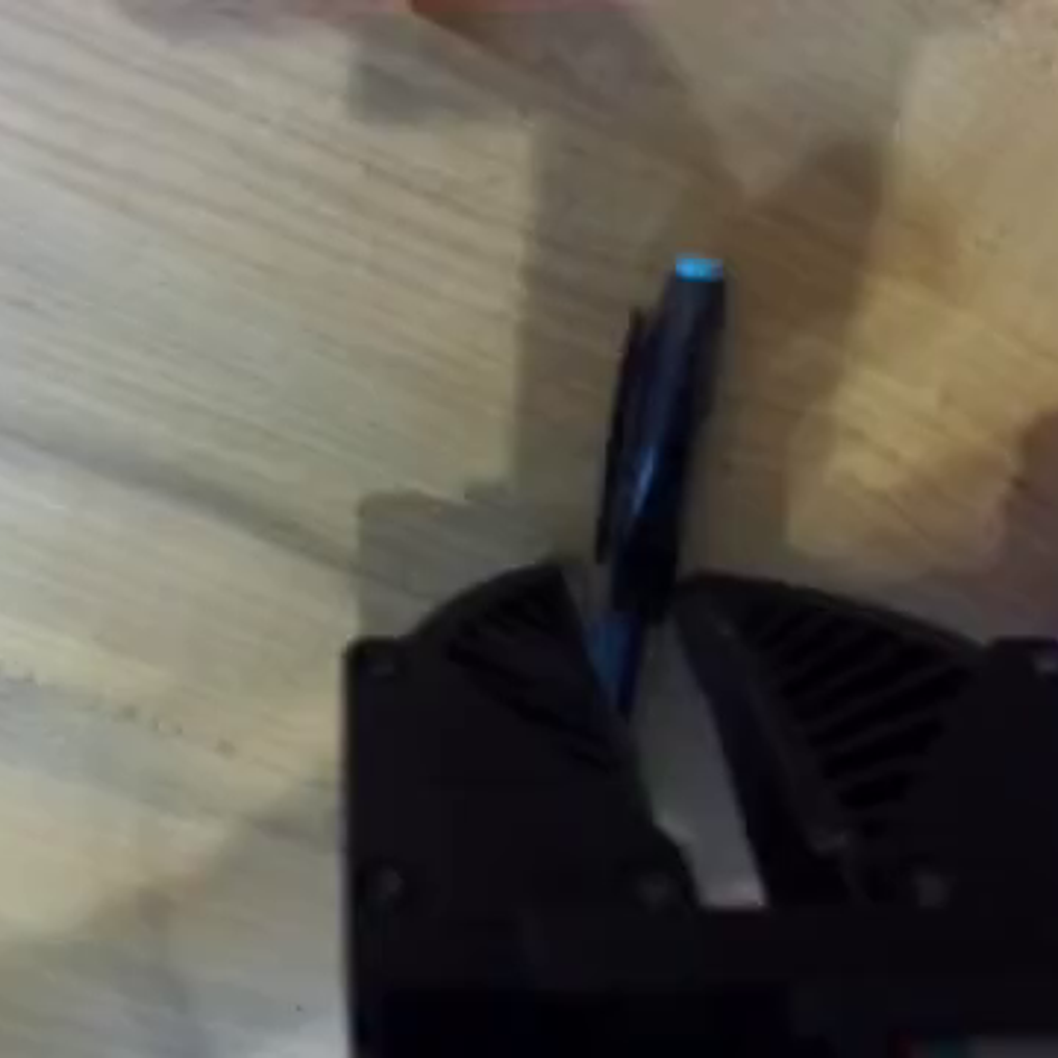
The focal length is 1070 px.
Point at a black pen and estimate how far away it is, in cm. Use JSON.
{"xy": [645, 486], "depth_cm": 20.4}
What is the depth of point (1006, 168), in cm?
18.2
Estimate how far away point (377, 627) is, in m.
0.208
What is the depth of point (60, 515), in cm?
19.6
